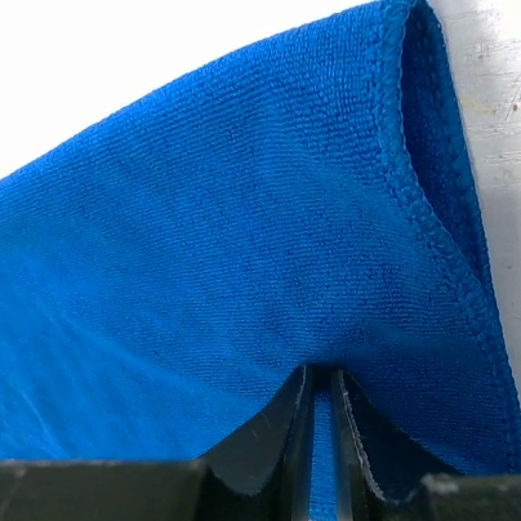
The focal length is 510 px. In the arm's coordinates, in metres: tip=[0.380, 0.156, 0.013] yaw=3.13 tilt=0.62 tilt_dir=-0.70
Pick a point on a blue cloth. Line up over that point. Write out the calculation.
Blue cloth: pixel (271, 216)
Spot straight below the gripper: (321, 378)
Offset right in the picture: about -0.016 m
Offset up in the picture: about 0.047 m
Picture right, in the arm's axes = (cos(yaw), sin(yaw)) = (cos(3.13), sin(3.13)) = (-1.000, 0.012)
Picture up, in the arm's axes = (-sin(yaw), cos(yaw)) = (-0.012, -1.000)
Move = offset right * picture right + offset up * picture up = -0.016 * (-1.000, 0.012) + 0.047 * (-0.012, -1.000) = (0.015, -0.047) m
Goal = tip + move = (0.380, 0.156) + (0.015, -0.047) = (0.395, 0.109) m
Length of the move = sqrt(0.015^2 + (-0.047)^2) = 0.049 m
Lined up before moving (within 0.02 m)? 0.049 >= 0.02, so no
